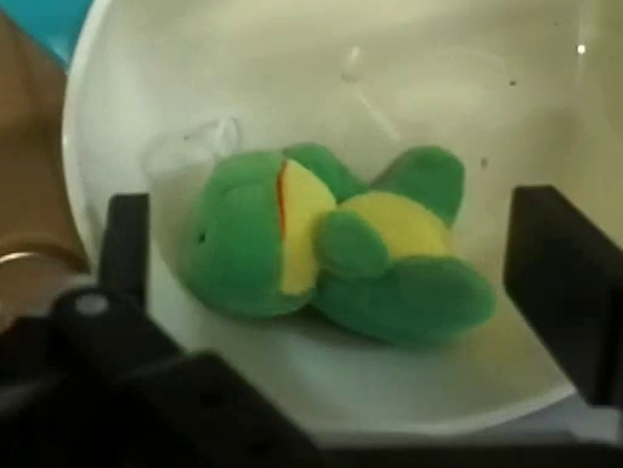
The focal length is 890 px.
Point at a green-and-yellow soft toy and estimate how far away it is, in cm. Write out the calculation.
Location: (305, 237)
Edge pixels: (184, 244), (450, 247)
Apparent span = sqrt((450 - 184)**2 + (247 - 244)**2) = 266 px
Real span ~ 5.2 cm
Distance = focal length * real span / apparent span = 890 * 5.2 / 266 = 17.4 cm
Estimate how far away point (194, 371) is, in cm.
9.5
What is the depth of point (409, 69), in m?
0.202
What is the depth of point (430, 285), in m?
0.168
